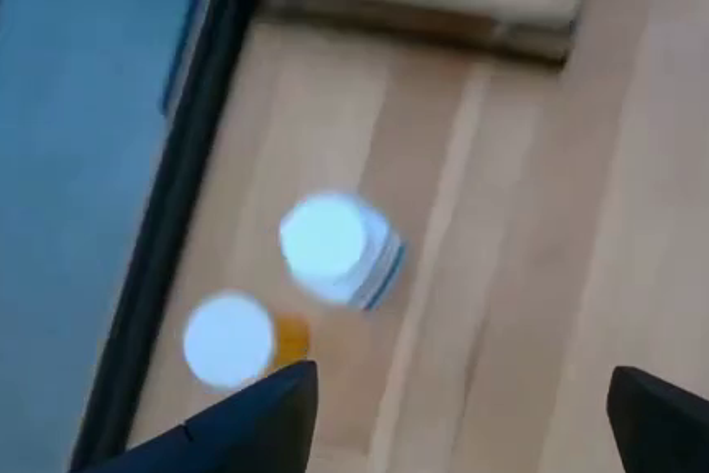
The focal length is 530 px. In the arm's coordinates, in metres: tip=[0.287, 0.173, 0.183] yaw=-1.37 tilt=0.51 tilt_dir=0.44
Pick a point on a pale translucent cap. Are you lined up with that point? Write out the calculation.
Pale translucent cap: at (227, 340)
Spot straight below the gripper: (481, 380)
Gap right in the picture ≈ -0.117 m
Gap up in the picture ≈ 0.020 m
Picture right, in the arm's axes = (cos(yaw), sin(yaw)) = (cos(-1.37), sin(-1.37)) = (0.199, -0.980)
Picture up, in the arm's axes = (-sin(yaw), cos(yaw)) = (0.980, 0.199)
Move = gap right × picture right + gap up × picture up = -0.117 × (0.199, -0.980) + 0.020 × (0.980, 0.199) = (-0.004, 0.119) m
Goal = tip + move = (0.287, 0.173) + (-0.004, 0.119) = (0.283, 0.292) m
Length of the move = √((-0.004)² + 0.119²) = 0.119 m
Lined up (within 0.02 m)? 0.119 ≥ 0.02, so no
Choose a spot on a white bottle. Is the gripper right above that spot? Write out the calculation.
White bottle: at (340, 242)
Spot straight below the gripper: (481, 380)
Gap right in the picture ≈ -0.058 m
Gap up in the picture ≈ 0.061 m
Picture right, in the arm's axes = (cos(yaw), sin(yaw)) = (cos(-1.37), sin(-1.37)) = (0.199, -0.980)
Picture up, in the arm's axes = (-sin(yaw), cos(yaw)) = (0.980, 0.199)
Move = gap right × picture right + gap up × picture up = -0.058 × (0.199, -0.980) + 0.061 × (0.980, 0.199) = (0.048, 0.069) m
Goal = tip + move = (0.287, 0.173) + (0.048, 0.069) = (0.335, 0.242) m
Length of the move = √(0.048² + 0.069²) = 0.084 m
Lined up (within 0.02 m)? 0.084 ≥ 0.02, so no
